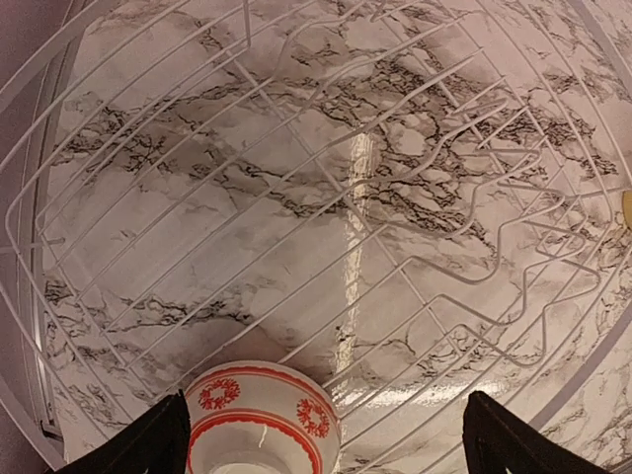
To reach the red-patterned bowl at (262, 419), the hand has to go left.
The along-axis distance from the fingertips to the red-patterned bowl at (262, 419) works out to 4.4 cm.
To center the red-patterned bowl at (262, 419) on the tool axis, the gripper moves 3.3 cm to the left and 6.6 cm down.
